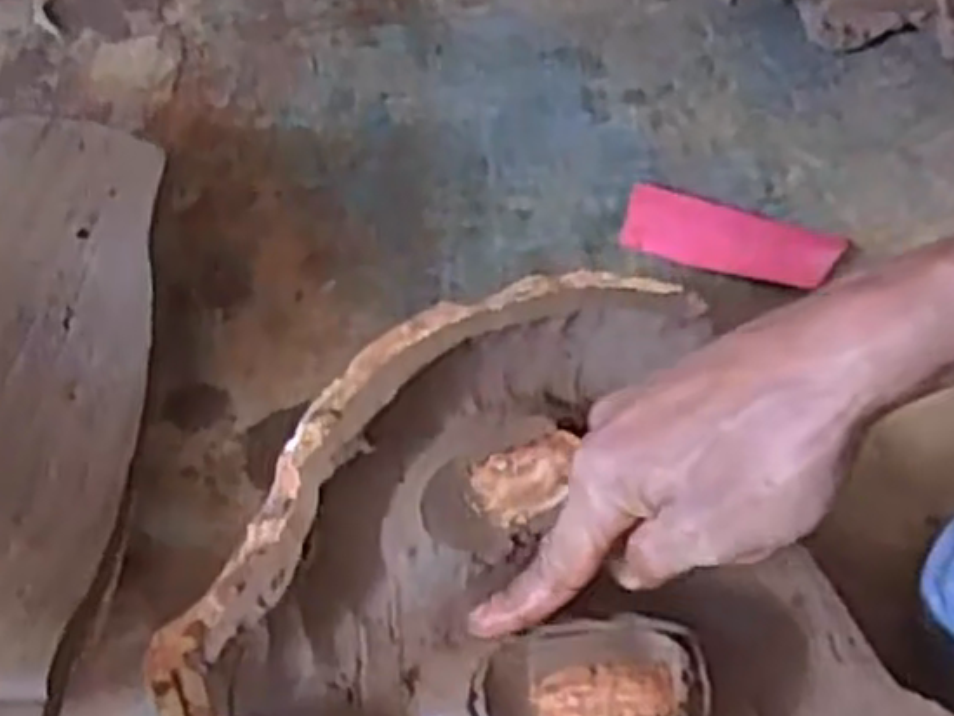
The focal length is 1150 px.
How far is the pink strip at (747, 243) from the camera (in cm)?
61.0
